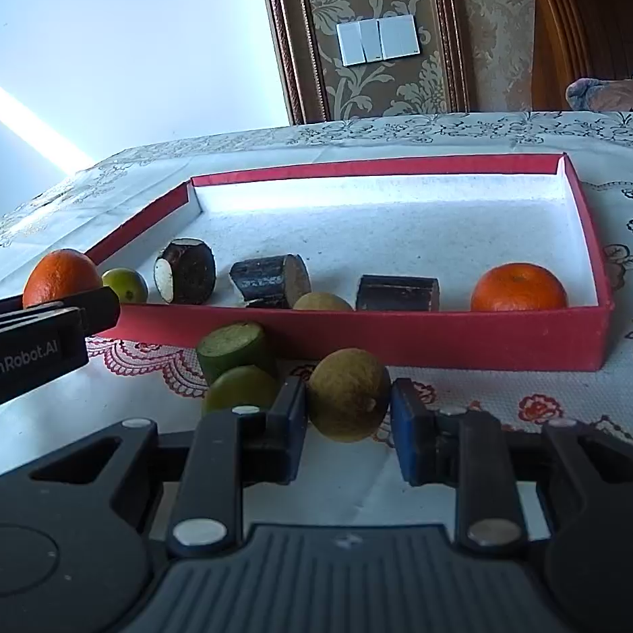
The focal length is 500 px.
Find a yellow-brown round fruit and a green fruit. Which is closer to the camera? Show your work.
Yellow-brown round fruit: pixel (348, 387), depth ≈ 13.4 cm
Green fruit: pixel (124, 275), depth ≈ 29.2 cm
Depths: 13.4 < 29.2
Closer: yellow-brown round fruit
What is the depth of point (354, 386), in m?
0.135
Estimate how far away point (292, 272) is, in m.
0.265
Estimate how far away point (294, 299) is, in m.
0.262
